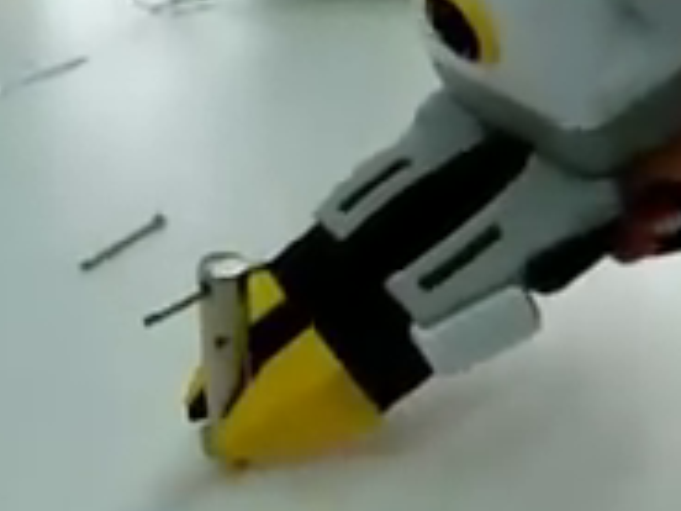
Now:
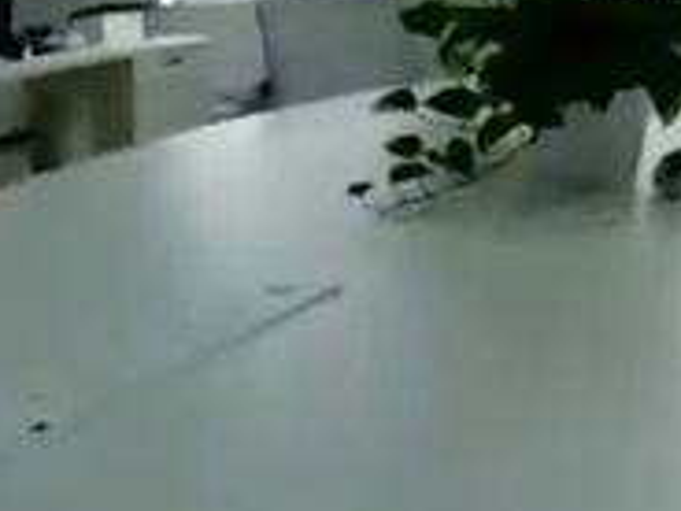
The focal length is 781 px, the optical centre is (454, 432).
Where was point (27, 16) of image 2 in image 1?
out of view
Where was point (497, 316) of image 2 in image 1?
[213, 68]
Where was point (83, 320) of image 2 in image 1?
out of view
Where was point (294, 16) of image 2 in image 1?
out of view
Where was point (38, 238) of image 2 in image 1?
out of view
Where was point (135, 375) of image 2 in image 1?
out of view
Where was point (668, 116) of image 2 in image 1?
out of view
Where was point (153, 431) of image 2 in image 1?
out of view
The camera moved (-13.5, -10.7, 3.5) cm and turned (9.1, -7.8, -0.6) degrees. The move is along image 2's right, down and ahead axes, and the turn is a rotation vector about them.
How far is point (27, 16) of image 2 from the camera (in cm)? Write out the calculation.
Match in image 1: out of view, so can't triangulate
Depth ≈ 441.1 cm
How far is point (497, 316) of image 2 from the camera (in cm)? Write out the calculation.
Match in image 1: (213, 68)
Lens distortion: too large to triangulate
Depth ≈ 54.6 cm
